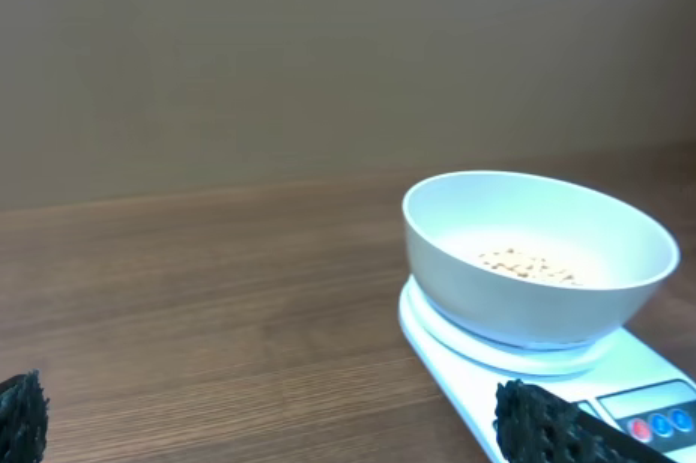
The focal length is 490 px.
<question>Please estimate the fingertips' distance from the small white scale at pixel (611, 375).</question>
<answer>approx. 30.4 cm</answer>
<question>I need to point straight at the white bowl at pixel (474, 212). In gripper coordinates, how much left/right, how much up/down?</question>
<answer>right 15.6 cm, then down 9.1 cm</answer>
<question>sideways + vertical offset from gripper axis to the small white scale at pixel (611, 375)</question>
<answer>right 20.9 cm, then down 14.6 cm</answer>
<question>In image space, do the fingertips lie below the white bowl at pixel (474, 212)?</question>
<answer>yes</answer>
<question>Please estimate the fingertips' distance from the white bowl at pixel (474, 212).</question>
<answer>approx. 34.8 cm</answer>
